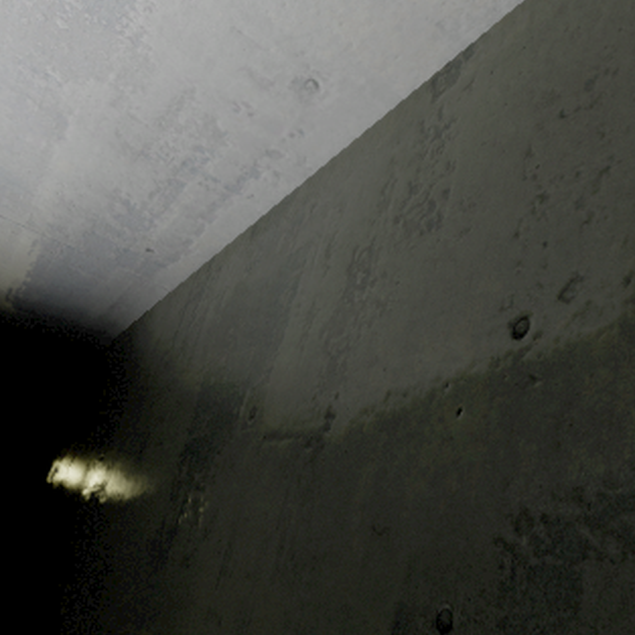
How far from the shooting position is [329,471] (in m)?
1.43

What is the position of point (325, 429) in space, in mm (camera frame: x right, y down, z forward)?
(24, 265, 1523)

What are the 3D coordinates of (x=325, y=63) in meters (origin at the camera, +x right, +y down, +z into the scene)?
(0.03, -0.73, 1.93)

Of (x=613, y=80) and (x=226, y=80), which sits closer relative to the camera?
(x=613, y=80)

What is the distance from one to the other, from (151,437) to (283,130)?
1.36 m

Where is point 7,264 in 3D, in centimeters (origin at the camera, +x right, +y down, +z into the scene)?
(-169, -28, 381)

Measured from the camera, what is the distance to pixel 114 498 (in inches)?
112

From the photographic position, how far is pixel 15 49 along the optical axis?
7.28 ft

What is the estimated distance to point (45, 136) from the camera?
2.61 meters

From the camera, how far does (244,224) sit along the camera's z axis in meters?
2.82

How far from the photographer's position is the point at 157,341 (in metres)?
3.37

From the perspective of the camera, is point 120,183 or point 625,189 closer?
point 625,189

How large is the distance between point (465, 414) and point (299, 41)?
1.25 meters

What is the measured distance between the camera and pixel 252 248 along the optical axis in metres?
2.62

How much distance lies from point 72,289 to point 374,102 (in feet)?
8.28

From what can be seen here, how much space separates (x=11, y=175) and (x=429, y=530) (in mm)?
2551

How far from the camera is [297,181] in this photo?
2465 millimetres

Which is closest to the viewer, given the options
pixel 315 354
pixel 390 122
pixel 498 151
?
pixel 498 151

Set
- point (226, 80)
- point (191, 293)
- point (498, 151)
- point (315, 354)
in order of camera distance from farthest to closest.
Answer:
point (191, 293)
point (226, 80)
point (315, 354)
point (498, 151)

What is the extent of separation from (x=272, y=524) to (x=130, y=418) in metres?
1.80

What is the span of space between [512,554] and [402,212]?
0.96 m

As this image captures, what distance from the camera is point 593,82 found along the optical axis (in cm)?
119

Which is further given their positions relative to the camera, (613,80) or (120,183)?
(120,183)
